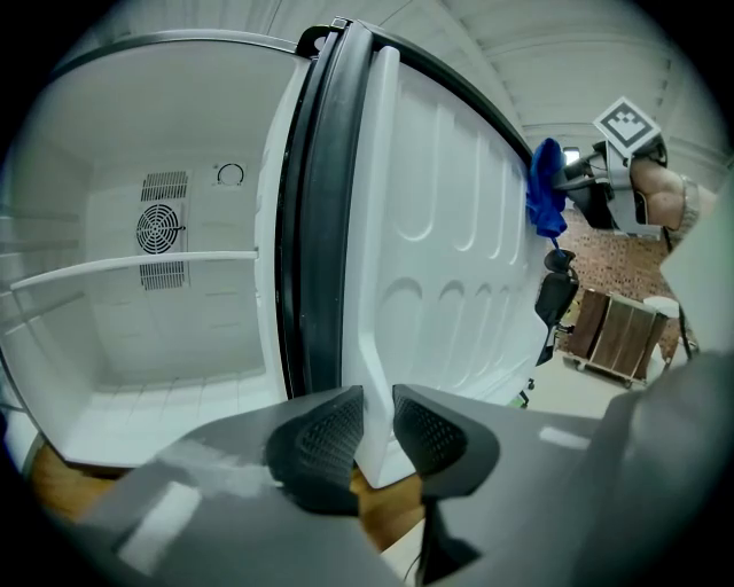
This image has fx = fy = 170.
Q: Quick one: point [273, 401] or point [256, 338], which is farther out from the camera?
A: point [256, 338]
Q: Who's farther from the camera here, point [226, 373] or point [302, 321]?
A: point [226, 373]
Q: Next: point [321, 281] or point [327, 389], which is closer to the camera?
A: point [321, 281]
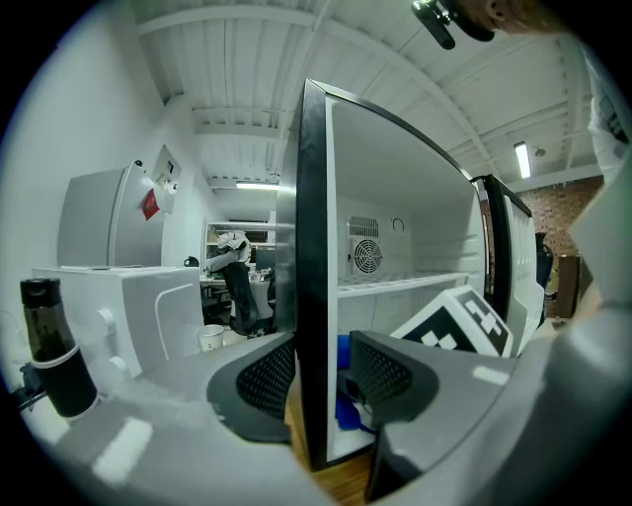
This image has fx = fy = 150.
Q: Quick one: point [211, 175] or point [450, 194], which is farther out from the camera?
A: point [211, 175]
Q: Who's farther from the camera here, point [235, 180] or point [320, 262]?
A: point [235, 180]
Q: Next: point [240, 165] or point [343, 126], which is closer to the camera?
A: point [343, 126]
